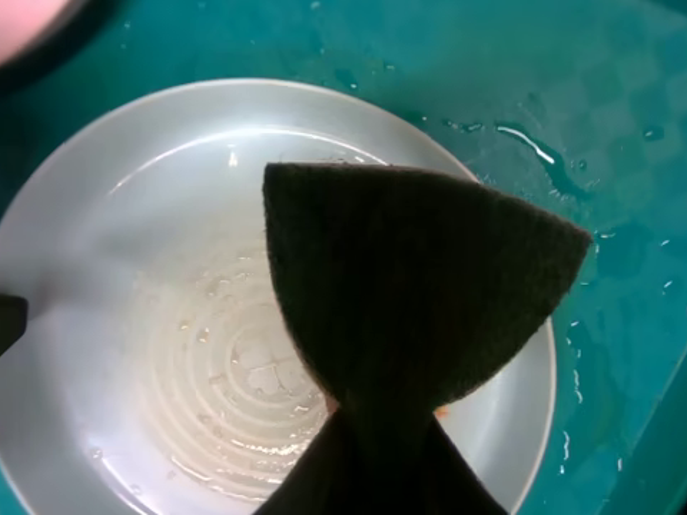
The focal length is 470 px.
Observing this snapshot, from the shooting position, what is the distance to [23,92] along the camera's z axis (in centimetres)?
16.5

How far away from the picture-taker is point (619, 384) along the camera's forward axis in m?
0.158

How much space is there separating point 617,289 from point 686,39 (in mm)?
84

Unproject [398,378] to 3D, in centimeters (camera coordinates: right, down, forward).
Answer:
(0.9, 1.9, 7.2)

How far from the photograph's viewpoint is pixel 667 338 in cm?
15.3

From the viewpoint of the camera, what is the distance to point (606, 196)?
0.489ft

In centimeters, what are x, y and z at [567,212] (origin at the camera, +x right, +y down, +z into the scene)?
(7.6, -1.5, 15.1)

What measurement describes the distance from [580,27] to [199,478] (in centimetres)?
20.7

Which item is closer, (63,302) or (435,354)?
(435,354)

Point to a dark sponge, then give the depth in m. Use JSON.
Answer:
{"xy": [414, 286], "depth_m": 0.070}

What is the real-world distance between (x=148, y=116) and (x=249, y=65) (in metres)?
0.037

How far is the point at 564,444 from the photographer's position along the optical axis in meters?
0.163

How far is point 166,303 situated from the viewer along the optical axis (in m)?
0.169

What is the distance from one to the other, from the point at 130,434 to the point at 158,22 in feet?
0.477

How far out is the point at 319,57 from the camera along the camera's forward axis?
154 millimetres

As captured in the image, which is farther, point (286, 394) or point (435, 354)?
point (286, 394)

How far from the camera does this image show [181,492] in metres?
0.179

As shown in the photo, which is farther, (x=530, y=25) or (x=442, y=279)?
(x=530, y=25)
